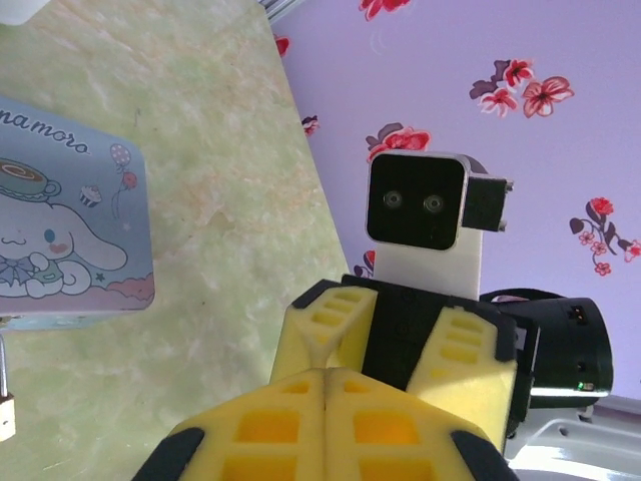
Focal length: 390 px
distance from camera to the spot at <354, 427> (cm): 6.7
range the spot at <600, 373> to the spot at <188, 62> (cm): 52.9
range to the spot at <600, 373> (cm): 20.9
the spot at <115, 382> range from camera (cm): 30.7
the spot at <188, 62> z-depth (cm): 50.5
